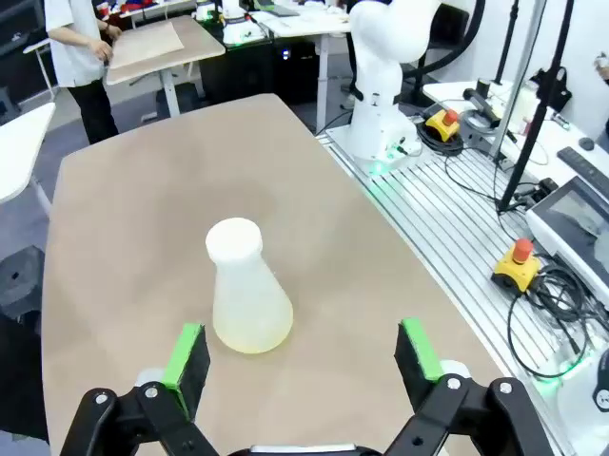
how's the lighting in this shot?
it's bright, with some of the white areas looking washed out.
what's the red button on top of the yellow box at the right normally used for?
stopping a machine in an emergency
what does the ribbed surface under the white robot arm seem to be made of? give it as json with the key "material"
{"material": "metal"}
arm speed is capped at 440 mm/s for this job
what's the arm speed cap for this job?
the arm speed is capped at 440 mm/s.
Does pixel column 145, row 22 fall at a range of less than 240 inches from the camera?
Yes.
In terms of distance to the camera, which is greater: pixel column 560, row 413 or pixel column 120, row 394?
pixel column 560, row 413
